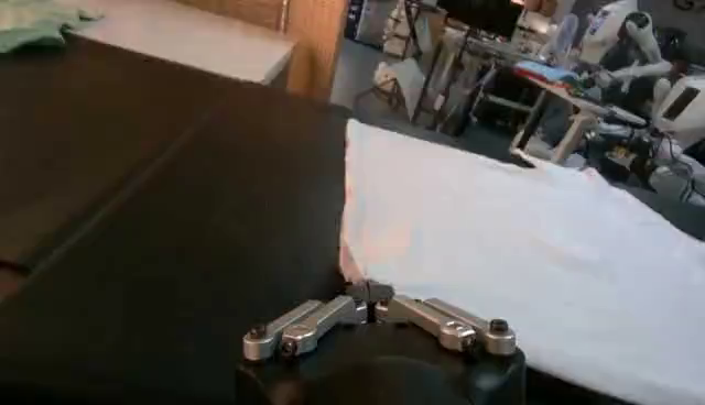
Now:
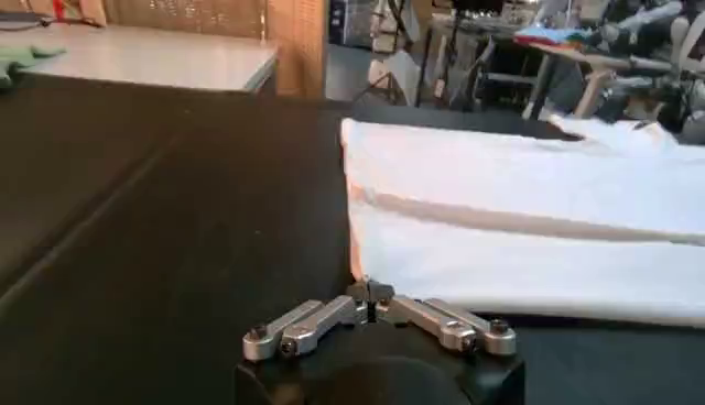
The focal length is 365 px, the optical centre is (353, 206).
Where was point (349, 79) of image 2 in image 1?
[356, 77]
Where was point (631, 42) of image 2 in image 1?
[623, 90]
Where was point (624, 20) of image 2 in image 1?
[617, 70]
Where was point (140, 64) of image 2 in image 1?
[172, 40]
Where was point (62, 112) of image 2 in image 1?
[109, 78]
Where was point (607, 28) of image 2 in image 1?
[601, 74]
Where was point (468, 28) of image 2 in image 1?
[475, 50]
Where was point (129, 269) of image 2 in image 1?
[176, 215]
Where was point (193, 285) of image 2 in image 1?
[222, 233]
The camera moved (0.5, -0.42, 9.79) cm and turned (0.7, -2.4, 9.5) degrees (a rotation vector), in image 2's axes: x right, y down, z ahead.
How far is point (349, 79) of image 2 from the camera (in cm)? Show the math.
In image 1: (356, 77)
Lens distortion: small
Corrected for the turn = (356, 77) rotated by (-0.7, 2.4, -9.5) degrees = (350, 82)
Parallax in y = 82 - 79 = 3 px, too small to triangulate
Depth ≈ 427.3 cm
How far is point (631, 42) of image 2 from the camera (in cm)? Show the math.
In image 1: (623, 90)
Lens distortion: small
Corrected for the turn = (623, 90) rotated by (-0.7, 2.4, -9.5) degrees = (623, 46)
Parallax in x = 623 - 631 = -8 px, too small to triangulate
Depth ≈ 242.4 cm
